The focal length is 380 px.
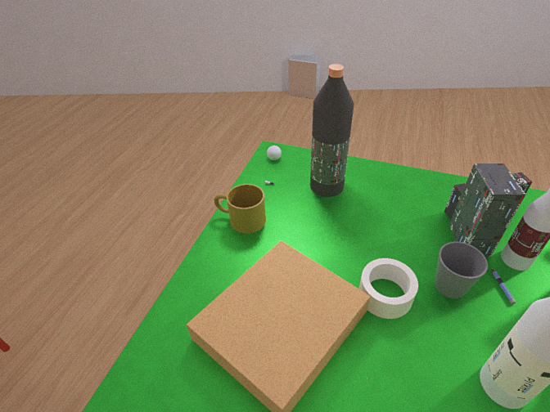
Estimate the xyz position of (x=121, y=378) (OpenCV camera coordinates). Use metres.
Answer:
(-0.246, 0.278, 0.625)

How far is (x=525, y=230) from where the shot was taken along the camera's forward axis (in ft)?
2.253

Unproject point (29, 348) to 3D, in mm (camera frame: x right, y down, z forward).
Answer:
(-1050, 613, 1691)

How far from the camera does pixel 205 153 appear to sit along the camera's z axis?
2.724 meters

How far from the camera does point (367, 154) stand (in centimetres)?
266.2

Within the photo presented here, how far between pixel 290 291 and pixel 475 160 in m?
2.401

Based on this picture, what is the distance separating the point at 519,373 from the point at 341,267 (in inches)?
13.84

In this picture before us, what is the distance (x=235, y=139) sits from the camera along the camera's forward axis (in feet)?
9.339

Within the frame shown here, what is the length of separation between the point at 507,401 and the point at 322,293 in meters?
0.324

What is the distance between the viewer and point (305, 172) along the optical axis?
1002mm

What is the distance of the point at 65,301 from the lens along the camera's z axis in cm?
186.0

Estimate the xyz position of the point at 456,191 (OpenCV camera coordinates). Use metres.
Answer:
(0.407, -0.032, 0.814)

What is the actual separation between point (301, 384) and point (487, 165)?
21.17 inches

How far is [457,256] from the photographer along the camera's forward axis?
713 mm

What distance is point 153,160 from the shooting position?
267.6cm

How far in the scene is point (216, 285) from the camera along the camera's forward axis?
2.455 ft

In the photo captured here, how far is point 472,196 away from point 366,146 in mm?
2065

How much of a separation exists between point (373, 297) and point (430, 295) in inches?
5.41
